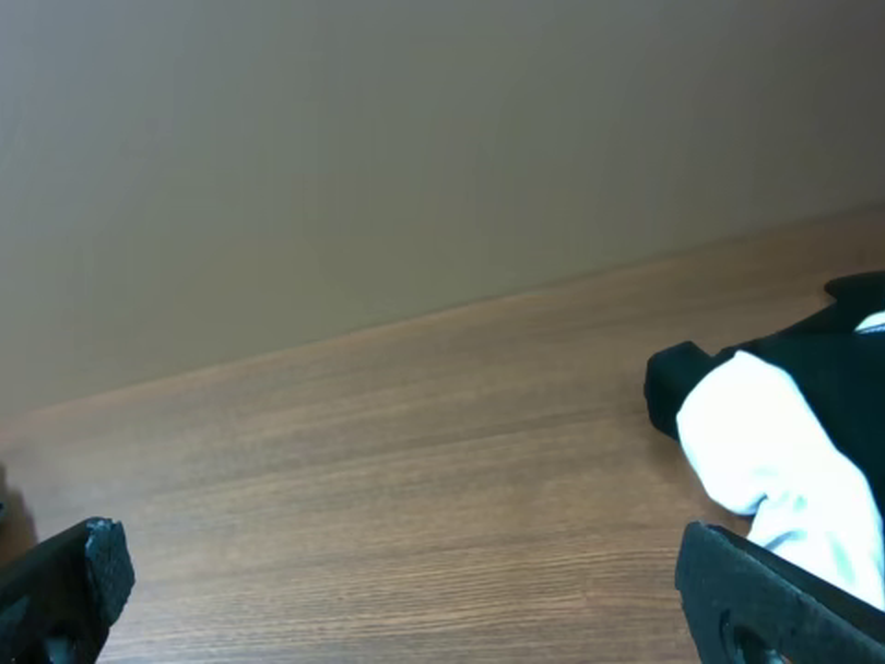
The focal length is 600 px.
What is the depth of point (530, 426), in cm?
42.0
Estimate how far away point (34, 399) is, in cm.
76.8
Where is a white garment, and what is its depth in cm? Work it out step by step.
Pixel: (775, 473)
Edge pixels: (752, 525), (844, 457)
Size in pixels = √((844 - 752)² + (525 - 457)²) = 114 px
True size ≈ 5.3 cm
Depth = focal length × true size / size in pixels = 600 × 5.3 / 114 = 27.9 cm
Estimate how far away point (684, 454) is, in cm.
35.1
